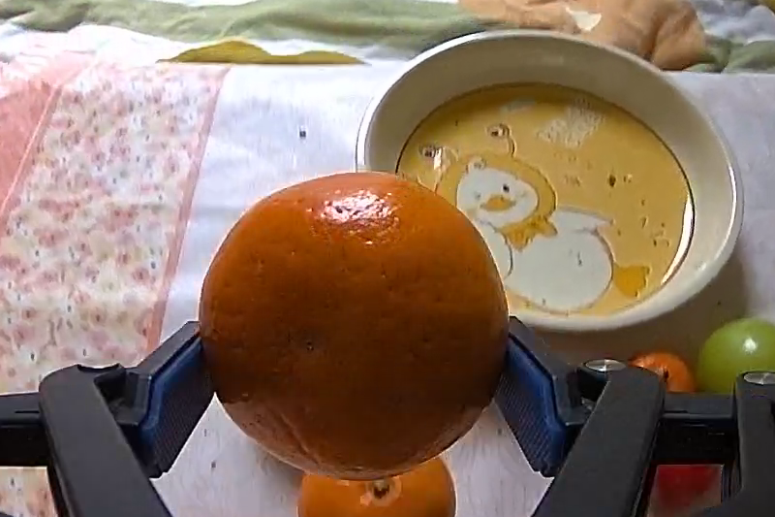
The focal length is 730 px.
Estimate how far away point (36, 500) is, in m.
0.270
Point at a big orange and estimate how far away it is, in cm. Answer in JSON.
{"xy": [354, 323], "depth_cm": 11.5}
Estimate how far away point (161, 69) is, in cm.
46.7
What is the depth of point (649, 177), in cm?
37.3
